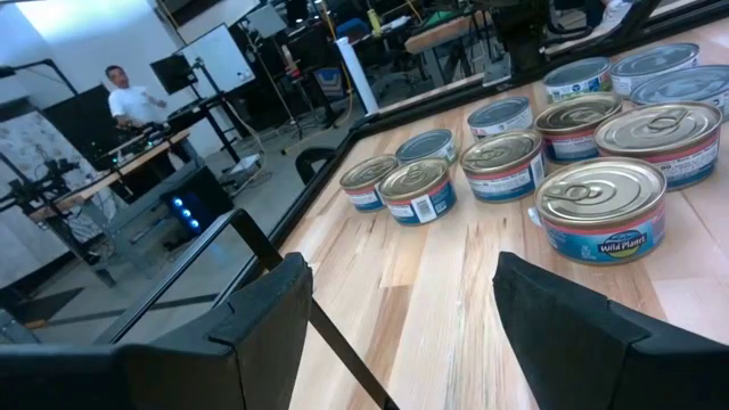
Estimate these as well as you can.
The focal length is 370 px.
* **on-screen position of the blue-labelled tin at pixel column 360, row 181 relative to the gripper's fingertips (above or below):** above
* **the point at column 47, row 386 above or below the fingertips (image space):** below
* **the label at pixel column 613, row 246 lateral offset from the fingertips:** right: 15.8 cm
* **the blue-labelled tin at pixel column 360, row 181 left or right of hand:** left
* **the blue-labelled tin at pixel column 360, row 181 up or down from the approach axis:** down
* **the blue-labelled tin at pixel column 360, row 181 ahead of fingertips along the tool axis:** 36.9 cm
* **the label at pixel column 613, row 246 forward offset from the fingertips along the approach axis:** 13.1 cm
